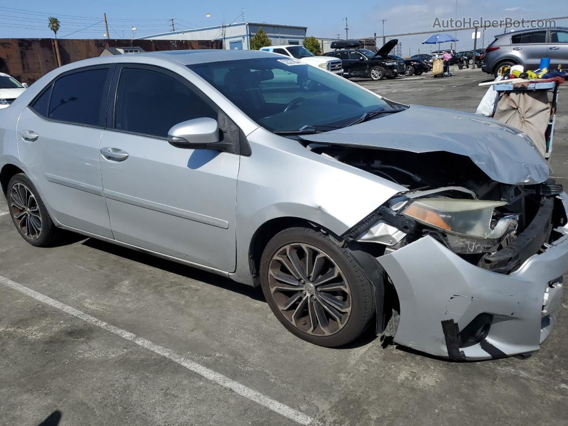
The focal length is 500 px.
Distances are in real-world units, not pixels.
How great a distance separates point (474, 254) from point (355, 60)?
24881 millimetres

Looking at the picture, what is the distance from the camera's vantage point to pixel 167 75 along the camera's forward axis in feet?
11.3

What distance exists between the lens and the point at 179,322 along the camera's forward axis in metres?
3.36

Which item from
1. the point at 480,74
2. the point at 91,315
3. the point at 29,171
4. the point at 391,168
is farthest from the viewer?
the point at 480,74

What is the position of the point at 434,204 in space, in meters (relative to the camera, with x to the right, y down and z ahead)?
(0.77, -0.05, 2.56)

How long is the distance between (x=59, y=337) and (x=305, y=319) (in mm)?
1618

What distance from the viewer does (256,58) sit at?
12.7ft

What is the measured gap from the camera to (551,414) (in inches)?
91.7

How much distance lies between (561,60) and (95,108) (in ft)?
59.2

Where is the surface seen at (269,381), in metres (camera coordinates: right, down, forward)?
(-0.08, 0.91, 2.70)

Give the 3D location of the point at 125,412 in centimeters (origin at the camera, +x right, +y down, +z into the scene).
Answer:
(-80, 101, 251)

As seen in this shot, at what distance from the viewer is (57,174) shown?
13.4 ft

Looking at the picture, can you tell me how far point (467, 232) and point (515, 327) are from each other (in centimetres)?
53

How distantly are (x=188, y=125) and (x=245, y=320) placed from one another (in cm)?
133

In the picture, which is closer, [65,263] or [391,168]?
[391,168]

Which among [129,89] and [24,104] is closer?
[129,89]

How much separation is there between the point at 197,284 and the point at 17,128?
2.20m

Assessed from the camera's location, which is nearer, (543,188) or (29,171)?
(543,188)

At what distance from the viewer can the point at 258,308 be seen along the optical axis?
351 centimetres

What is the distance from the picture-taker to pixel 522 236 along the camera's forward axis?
265 cm

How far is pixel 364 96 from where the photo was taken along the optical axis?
4092 millimetres

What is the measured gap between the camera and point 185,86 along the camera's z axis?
11.0ft

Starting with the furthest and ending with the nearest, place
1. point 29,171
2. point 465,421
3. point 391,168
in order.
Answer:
1. point 29,171
2. point 391,168
3. point 465,421
